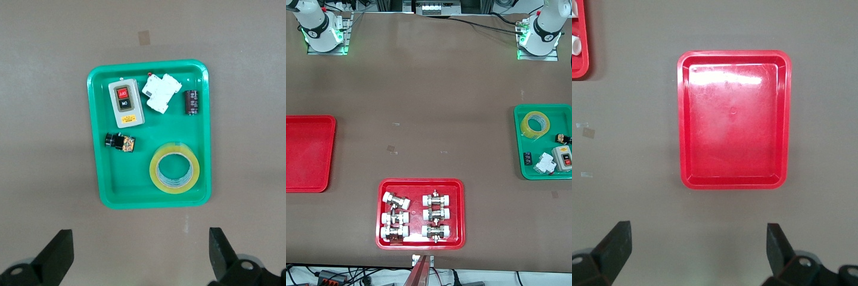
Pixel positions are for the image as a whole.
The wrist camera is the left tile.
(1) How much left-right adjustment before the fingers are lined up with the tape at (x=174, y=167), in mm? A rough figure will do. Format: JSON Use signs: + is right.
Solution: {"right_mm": 52}
